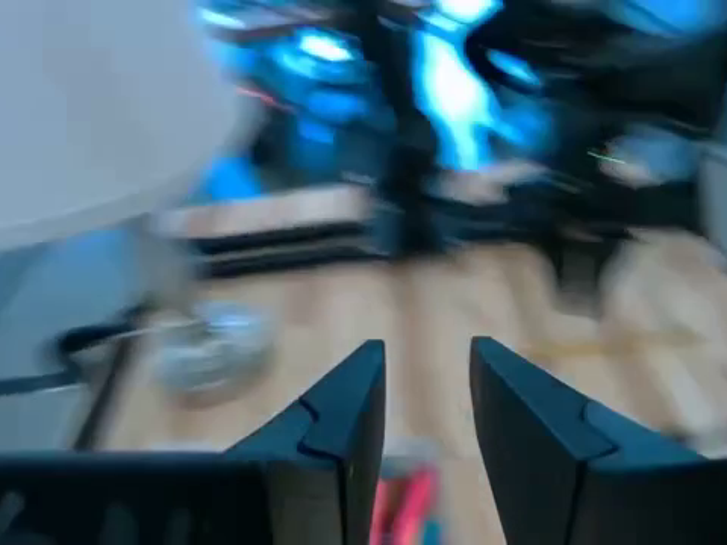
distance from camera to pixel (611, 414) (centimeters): 6.8
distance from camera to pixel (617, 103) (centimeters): 38.5
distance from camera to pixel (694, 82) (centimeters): 34.1
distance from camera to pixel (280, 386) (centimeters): 53.5
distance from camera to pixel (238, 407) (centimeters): 52.4
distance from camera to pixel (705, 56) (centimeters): 33.7
